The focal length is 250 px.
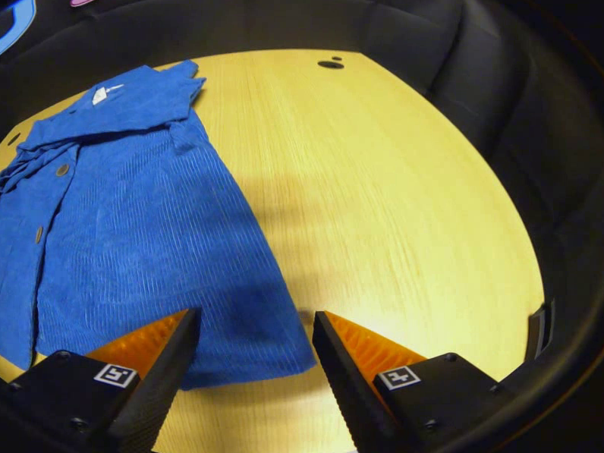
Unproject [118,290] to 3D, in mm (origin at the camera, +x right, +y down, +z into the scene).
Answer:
(-135, 58, 139)

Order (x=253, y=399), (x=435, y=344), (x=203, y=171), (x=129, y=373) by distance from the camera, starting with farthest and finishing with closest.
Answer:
(x=203, y=171), (x=435, y=344), (x=253, y=399), (x=129, y=373)

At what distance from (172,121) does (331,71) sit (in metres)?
0.31

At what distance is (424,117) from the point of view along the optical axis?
304 mm

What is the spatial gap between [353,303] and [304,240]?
65mm

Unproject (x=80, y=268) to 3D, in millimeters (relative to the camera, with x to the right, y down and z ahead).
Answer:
(-183, 44, 139)

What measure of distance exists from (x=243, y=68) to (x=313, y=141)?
0.28 meters

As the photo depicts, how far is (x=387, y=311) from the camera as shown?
0.532 feet

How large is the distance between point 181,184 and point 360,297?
184 millimetres

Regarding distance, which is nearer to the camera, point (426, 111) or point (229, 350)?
point (229, 350)

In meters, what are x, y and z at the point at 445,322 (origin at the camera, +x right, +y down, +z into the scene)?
(0.122, 0.086, 0.159)

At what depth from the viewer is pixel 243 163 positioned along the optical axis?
224 millimetres

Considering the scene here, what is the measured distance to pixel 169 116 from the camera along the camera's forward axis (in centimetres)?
24.0

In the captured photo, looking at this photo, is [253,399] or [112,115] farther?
[112,115]

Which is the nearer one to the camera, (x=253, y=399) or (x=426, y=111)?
(x=253, y=399)

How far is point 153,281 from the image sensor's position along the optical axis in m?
0.15

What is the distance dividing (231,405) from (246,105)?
36.5 cm

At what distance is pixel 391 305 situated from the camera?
0.17 metres

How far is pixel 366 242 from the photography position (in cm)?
19.0

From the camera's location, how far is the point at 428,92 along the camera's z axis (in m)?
0.61

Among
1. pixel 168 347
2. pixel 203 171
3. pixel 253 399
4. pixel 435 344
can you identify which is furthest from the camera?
pixel 203 171

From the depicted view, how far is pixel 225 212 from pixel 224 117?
0.17 m

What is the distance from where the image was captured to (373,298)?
0.547ft
